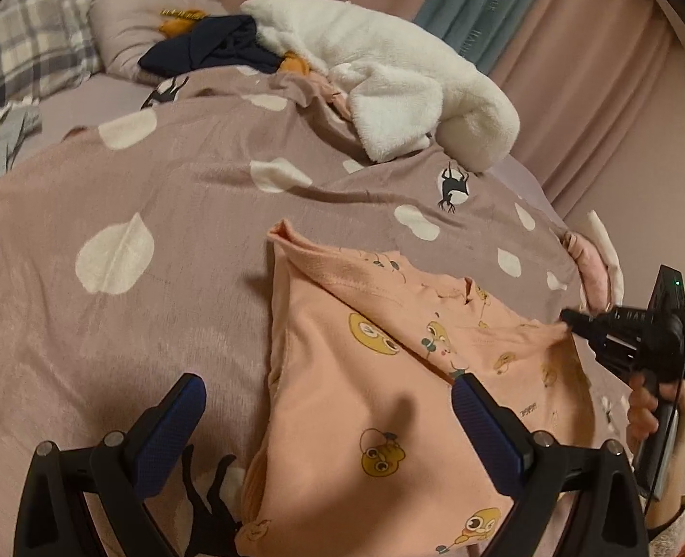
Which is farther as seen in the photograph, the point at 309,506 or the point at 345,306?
the point at 345,306

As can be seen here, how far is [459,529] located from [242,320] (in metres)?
0.172

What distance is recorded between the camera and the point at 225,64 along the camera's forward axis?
1.163ft

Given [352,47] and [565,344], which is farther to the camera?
[352,47]

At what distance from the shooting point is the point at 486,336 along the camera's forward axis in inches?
9.03

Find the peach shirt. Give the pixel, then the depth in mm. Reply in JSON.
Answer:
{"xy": [379, 391], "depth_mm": 133}

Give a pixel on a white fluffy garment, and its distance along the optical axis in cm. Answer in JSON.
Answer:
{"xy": [393, 74], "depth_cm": 37.0}

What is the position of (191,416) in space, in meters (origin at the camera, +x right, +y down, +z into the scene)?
(-0.053, 0.048, 0.086)

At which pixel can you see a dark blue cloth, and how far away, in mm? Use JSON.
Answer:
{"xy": [215, 50], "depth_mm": 341}

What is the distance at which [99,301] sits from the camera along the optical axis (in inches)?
5.03

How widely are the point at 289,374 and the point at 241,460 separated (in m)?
0.050

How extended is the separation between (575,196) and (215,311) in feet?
5.918

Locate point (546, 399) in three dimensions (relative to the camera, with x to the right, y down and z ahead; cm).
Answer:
(19.3, 11.0, 21.0)

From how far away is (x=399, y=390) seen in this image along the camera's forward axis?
0.135 meters

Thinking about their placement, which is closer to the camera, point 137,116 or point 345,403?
point 345,403

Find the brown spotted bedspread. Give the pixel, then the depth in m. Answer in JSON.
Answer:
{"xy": [114, 218], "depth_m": 0.166}

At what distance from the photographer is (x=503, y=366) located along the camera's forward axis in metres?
0.220

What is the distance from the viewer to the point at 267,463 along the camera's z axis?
0.336ft

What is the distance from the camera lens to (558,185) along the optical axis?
1201 millimetres

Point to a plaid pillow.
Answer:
(18,55)

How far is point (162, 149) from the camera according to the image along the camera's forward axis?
226 millimetres

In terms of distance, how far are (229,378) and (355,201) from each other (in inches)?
9.69
